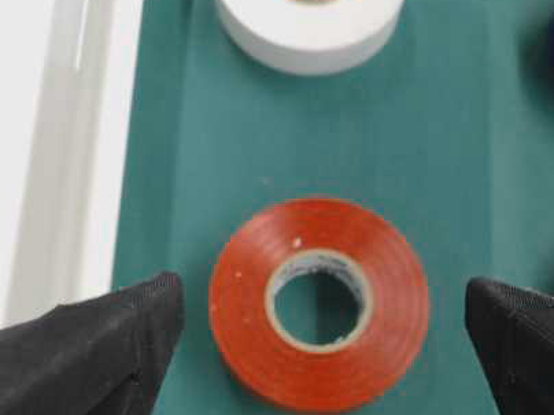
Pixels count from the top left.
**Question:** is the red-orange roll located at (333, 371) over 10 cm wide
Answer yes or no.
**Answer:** No.

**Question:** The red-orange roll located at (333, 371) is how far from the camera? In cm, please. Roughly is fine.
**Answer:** 29 cm.

